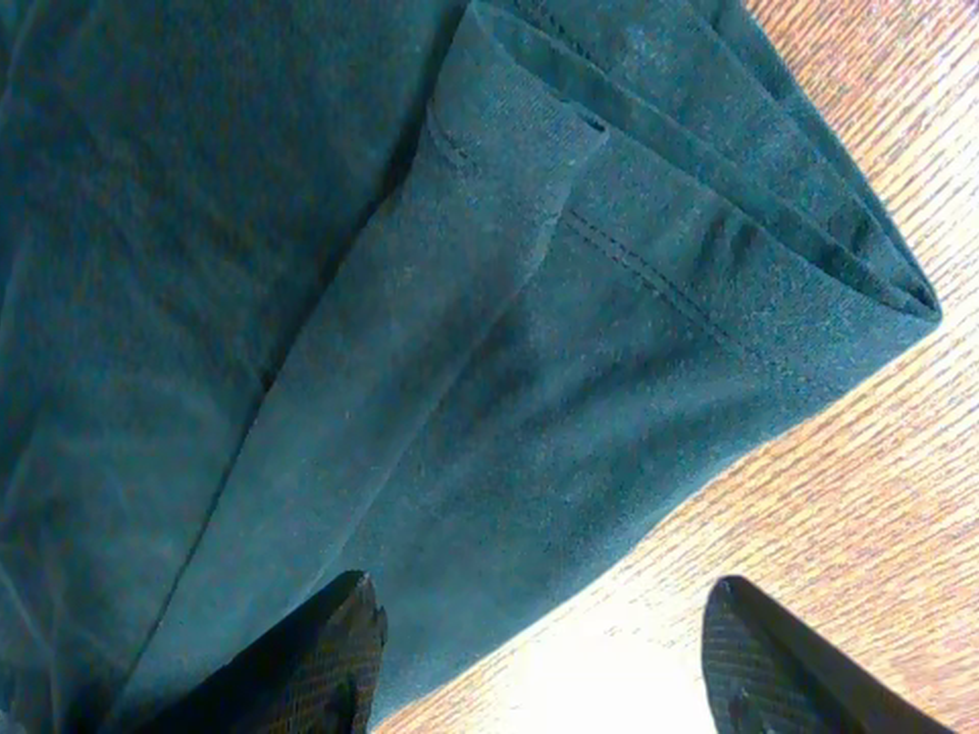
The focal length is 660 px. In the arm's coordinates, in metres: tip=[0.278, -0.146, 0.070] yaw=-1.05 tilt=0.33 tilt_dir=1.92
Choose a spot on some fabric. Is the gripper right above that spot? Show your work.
Fabric: at (386, 276)
Where the gripper would land: (639, 402)
Offset right in the image ≈ -0.067 m
Offset up in the image ≈ 0.027 m
Image right, in the arm's axes = (cos(yaw), sin(yaw)) = (cos(-1.05), sin(-1.05)) = (0.498, -0.867)
Image up, in the arm's axes = (-sin(yaw), cos(yaw)) = (0.867, 0.498)
Move = offset right × image right + offset up × image up = -0.067 × (0.498, -0.867) + 0.027 × (0.867, 0.498) = (-0.010, 0.072) m
Goal = tip + move = (0.278, -0.146) + (-0.010, 0.072) = (0.268, -0.074) m
Distance to move = √((-0.010)² + 0.072²) = 0.073 m
Lined up (within 0.02 m)? 0.073 ≥ 0.02, so no
